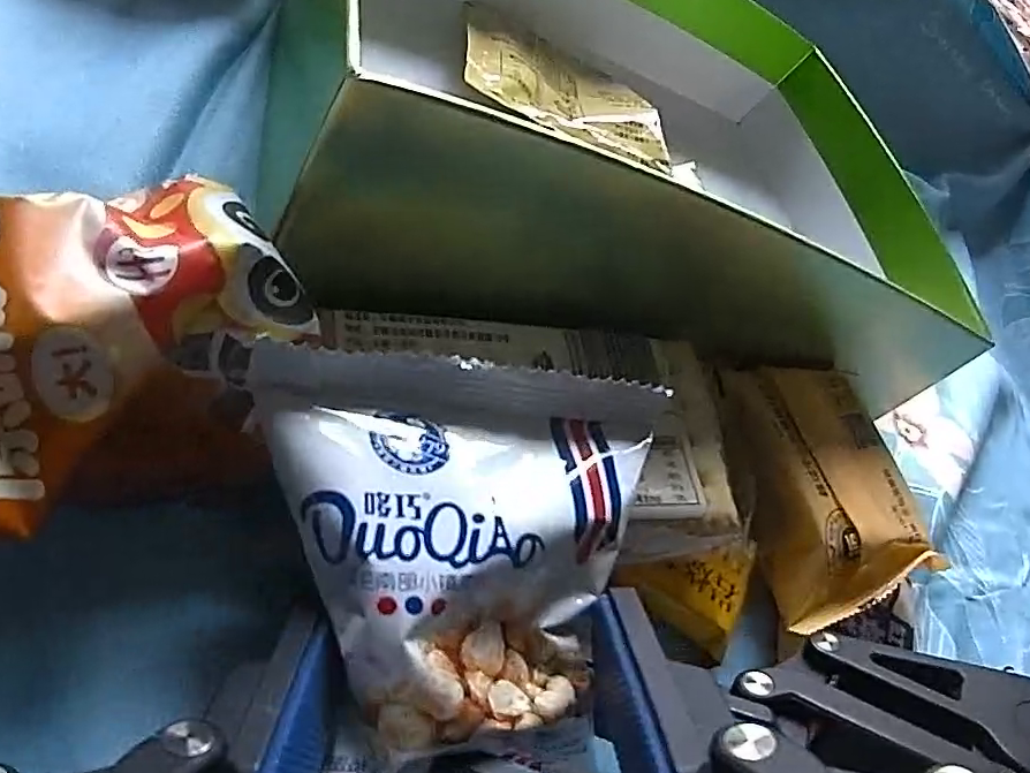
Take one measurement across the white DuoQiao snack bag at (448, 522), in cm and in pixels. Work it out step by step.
Real size ≈ 6.4 cm
Endpoints: (430, 754), (461, 359)
Size in the image = sqrt((461 - 430)^2 + (754 - 359)^2) = 396 px
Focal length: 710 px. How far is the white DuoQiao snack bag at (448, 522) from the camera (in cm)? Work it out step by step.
Depth = focal length * real size / size in the image = 710 * 6.4 / 396 = 11.5 cm
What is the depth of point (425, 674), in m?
0.099
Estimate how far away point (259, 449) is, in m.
0.125
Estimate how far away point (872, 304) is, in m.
0.195
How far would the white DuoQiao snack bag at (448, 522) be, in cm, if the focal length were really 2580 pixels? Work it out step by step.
Depth = focal length * real size / size in the image = 2580 * 6.4 / 396 = 41.7 cm
